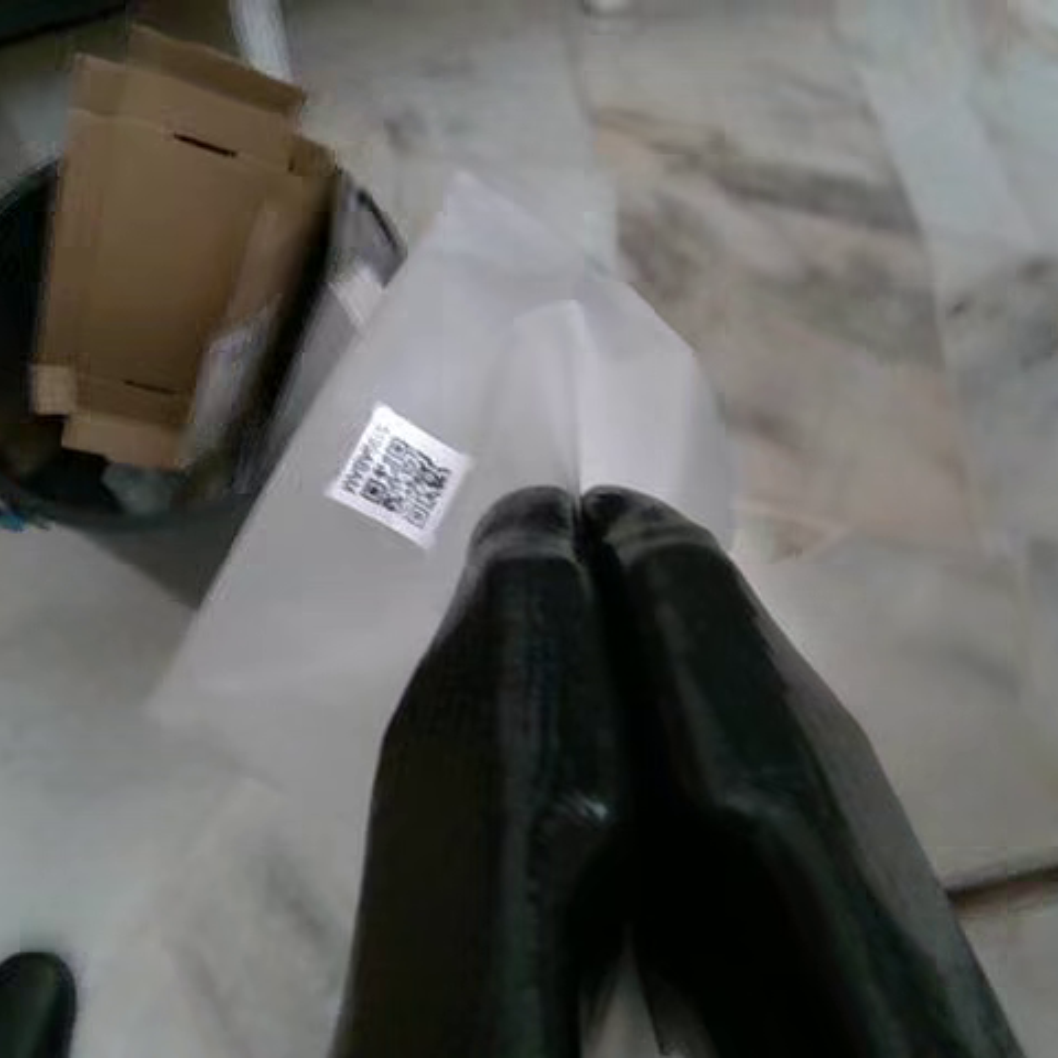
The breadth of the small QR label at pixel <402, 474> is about 0.6 inches.
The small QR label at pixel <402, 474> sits 5.0 inches from the camera.
